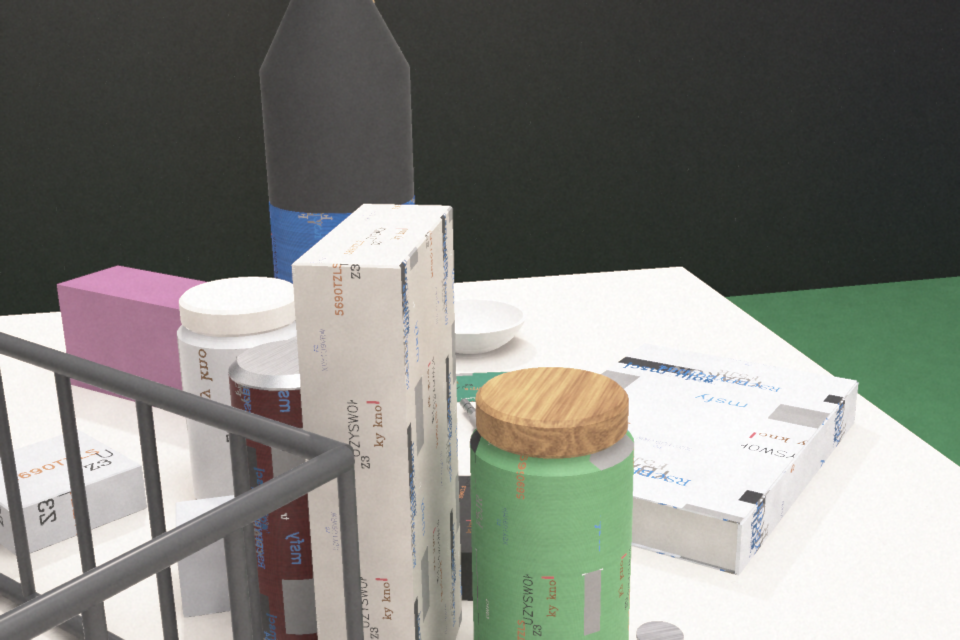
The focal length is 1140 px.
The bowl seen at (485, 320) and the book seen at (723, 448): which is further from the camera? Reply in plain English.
The bowl, it's more distant.
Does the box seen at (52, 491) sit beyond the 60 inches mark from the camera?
no
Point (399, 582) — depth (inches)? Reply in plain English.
It's 16.6 inches away.
